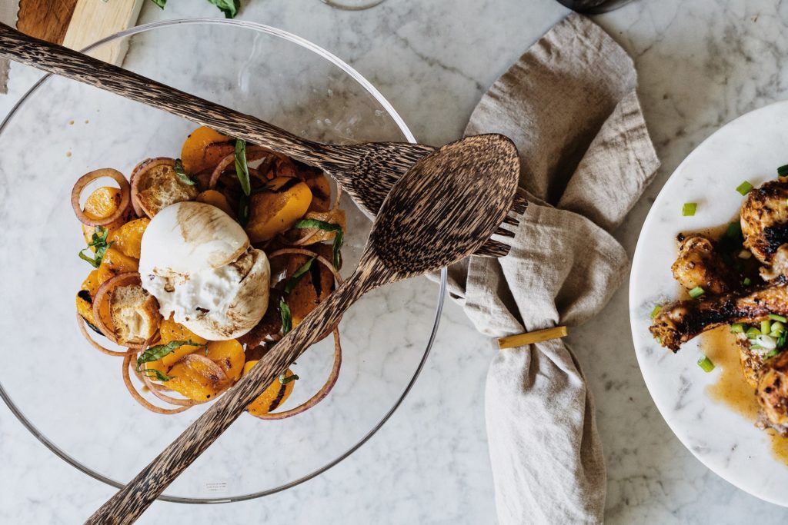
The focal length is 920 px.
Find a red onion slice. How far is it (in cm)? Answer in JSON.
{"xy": [91, 179], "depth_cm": 56.8}
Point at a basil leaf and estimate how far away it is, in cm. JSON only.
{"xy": [162, 351], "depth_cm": 54.2}
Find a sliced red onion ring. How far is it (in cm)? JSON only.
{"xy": [319, 392], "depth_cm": 57.7}
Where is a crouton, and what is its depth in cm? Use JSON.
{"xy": [134, 315], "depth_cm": 54.1}
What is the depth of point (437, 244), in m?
0.535
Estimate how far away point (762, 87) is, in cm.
62.3
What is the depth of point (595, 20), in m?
0.623
